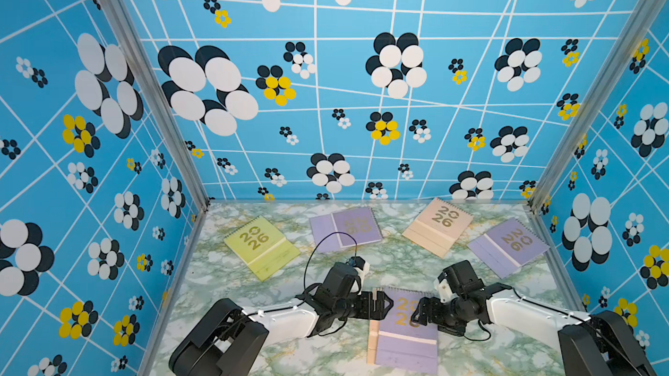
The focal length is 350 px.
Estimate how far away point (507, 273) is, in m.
1.042
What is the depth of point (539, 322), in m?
0.547
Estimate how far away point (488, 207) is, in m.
1.218
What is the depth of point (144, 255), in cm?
93.8
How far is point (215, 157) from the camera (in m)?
1.131
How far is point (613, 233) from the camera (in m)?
0.912
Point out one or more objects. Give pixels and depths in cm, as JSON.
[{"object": "green desk calendar", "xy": [263, 248], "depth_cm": 109.4}]
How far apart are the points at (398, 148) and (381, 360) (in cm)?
63.6
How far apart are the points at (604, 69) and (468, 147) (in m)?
0.375
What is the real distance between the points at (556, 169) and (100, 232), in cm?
128.4
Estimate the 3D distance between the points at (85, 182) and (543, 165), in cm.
125.4
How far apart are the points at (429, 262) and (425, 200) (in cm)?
27.0
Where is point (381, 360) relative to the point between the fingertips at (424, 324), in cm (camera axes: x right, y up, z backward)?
-12.0, -7.5, 5.0
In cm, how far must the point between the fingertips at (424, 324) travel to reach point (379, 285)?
17.2
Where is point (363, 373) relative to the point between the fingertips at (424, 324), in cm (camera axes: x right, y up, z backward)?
-16.5, -10.6, 5.6
